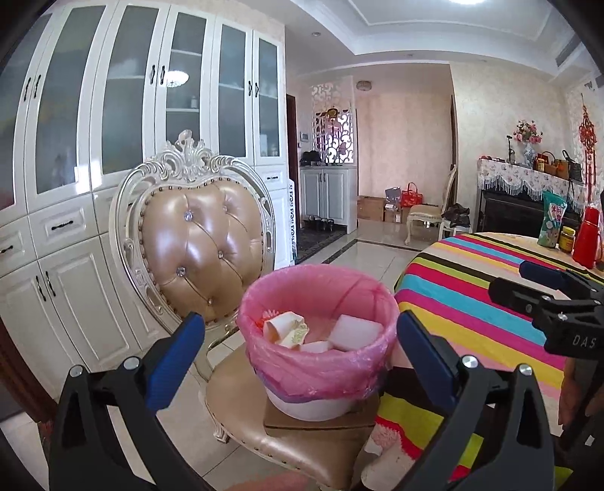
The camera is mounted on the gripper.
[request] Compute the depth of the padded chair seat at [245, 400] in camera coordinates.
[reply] 466 mm
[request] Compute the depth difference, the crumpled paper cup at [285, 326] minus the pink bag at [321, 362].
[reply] 90 mm
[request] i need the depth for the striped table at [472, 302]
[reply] 349 mm
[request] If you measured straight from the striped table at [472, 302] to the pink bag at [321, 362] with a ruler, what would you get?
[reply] 327 mm
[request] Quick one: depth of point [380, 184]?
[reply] 4097 mm
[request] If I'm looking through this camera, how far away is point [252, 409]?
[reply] 444 mm
